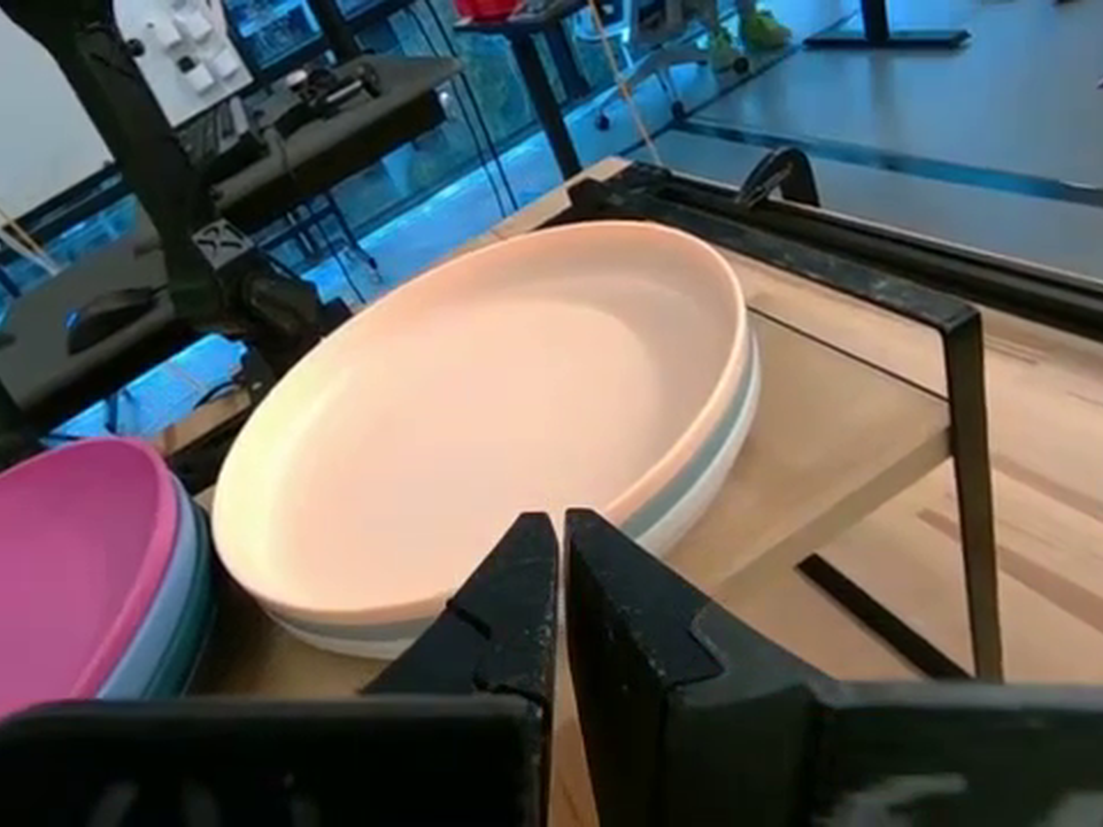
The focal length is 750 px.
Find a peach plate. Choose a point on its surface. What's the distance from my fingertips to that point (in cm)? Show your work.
Where the fingertips would meet: pixel (561, 540), depth ~ 10.9 cm
Peach plate: pixel (520, 391), depth ~ 27.3 cm
Ahead = object depth - fingertip depth = 27.3 - 10.9 = 16.4 cm
Right of the fingertips ~ 0.1 cm
Down from the fingertips ~ -2.6 cm
Straight-line distance = sqrt(ahead**2 + right**2 + down**2) = sqrt(16.4**2 + 0.1**2 + (-2.6)**2) = 16.6 cm
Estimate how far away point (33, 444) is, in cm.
47.3
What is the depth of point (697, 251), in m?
0.25
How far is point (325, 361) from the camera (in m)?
0.31
